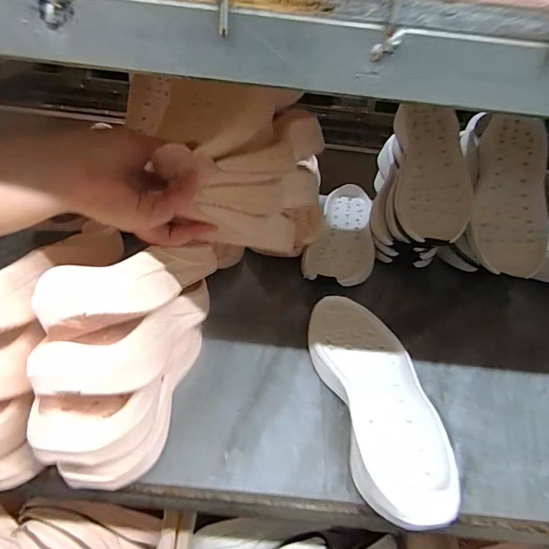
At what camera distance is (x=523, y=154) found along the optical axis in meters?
0.648

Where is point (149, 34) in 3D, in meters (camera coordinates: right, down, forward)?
(-0.052, -0.100, 0.184)

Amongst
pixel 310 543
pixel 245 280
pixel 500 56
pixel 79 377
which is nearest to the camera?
pixel 500 56

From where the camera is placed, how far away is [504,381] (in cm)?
53.1

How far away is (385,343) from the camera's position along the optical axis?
0.538 meters

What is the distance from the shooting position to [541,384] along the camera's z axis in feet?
1.738

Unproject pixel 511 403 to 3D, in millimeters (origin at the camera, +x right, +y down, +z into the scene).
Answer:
(269, 147, 501)

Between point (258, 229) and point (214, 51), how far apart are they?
267mm

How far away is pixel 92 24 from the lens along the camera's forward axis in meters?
0.182

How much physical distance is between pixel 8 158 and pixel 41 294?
0.090 meters

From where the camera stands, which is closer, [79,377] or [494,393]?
[79,377]

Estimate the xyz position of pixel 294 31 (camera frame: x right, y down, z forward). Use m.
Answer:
(0.008, -0.099, 0.180)

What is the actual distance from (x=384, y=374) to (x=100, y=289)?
1.060 ft

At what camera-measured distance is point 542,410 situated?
0.498m

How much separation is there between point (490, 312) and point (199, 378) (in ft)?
1.336

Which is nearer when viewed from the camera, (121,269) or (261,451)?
(121,269)

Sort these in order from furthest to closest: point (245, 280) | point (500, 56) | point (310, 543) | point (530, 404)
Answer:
point (310, 543) → point (245, 280) → point (530, 404) → point (500, 56)

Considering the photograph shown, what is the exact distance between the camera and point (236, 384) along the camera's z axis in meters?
0.500

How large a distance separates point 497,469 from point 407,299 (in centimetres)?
25.0

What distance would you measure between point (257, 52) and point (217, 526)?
862 mm

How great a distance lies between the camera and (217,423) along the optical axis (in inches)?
17.78

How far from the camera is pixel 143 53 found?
18.7cm
